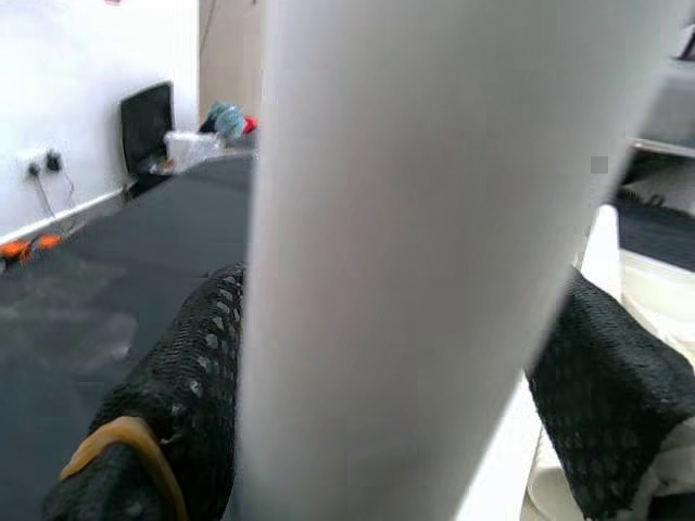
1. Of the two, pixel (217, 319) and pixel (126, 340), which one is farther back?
Pixel (126, 340).
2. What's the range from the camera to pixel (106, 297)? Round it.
12 in.
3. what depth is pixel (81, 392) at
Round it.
10 in.
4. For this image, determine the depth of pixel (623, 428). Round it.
2 in.
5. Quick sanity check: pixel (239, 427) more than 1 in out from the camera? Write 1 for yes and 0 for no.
1
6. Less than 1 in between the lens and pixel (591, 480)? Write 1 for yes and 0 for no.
0
